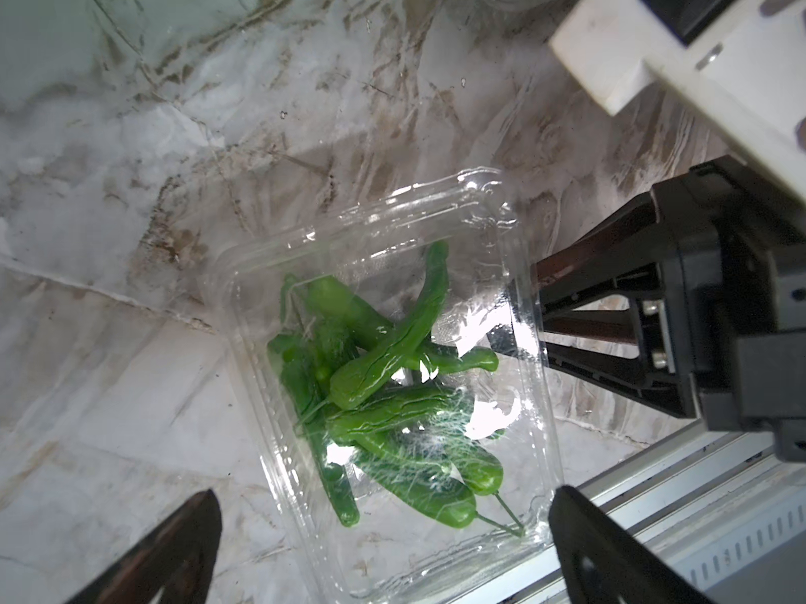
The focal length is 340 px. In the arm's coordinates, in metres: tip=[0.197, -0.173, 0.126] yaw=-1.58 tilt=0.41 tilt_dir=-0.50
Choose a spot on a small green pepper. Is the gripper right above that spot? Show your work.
Small green pepper: at (408, 485)
Where the gripper would land: (359, 412)
Gap right in the image ≈ 0.024 m
Gap up in the image ≈ -0.040 m
Image right, in the arm's axes = (cos(yaw), sin(yaw)) = (cos(-1.58), sin(-1.58)) = (-0.009, -1.000)
Image up, in the arm's axes = (-sin(yaw), cos(yaw)) = (1.000, -0.009)
Move = gap right × image right + gap up × image up = 0.024 × (-0.009, -1.000) + (-0.040) × (1.000, -0.009) = (-0.040, -0.024) m
New position = tip + move = (0.197, -0.173) + (-0.040, -0.024) = (0.157, -0.197) m
Distance to move = √((-0.040)² + (-0.024)²) = 0.047 m
Lined up (within 0.02 m)? 0.047 ≥ 0.02, so no
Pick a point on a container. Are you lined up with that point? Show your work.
Container: at (401, 556)
Where the gripper would land: (359, 412)
Gap right in the image ≈ 0.034 m
Gap up in the image ≈ -0.120 m
Image right, in the arm's axes = (cos(yaw), sin(yaw)) = (cos(-1.58), sin(-1.58)) = (-0.009, -1.000)
Image up, in the arm's axes = (-sin(yaw), cos(yaw)) = (1.000, -0.009)
Move = gap right × image right + gap up × image up = 0.034 × (-0.009, -1.000) + (-0.120) × (1.000, -0.009) = (-0.120, -0.033) m
New position = tip + move = (0.197, -0.173) + (-0.120, -0.033) = (0.077, -0.206) m
Distance to move = √((-0.120)² + (-0.033)²) = 0.124 m
Lined up (within 0.02 m)? 0.124 ≥ 0.02, so no
